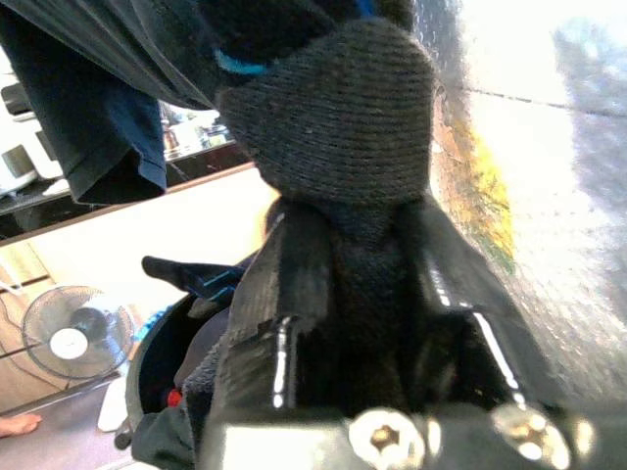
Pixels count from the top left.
<question>Compared to point x=539, y=210, how much farther from the lens is point x=159, y=326, in centimeters? Number only.</question>
<answer>24</answer>
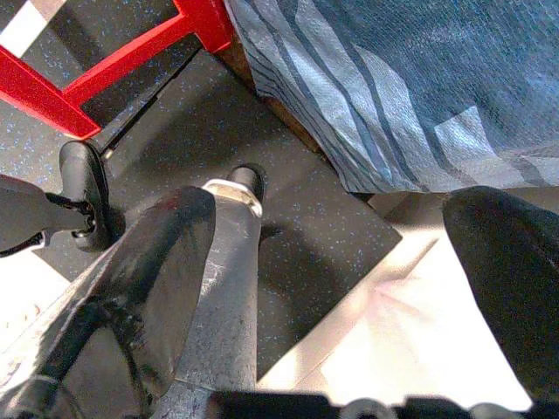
<question>Compared to point x=386, y=152, how much farther from the lens is point x=15, y=83, in centimeters? Number only.</question>
<answer>8</answer>
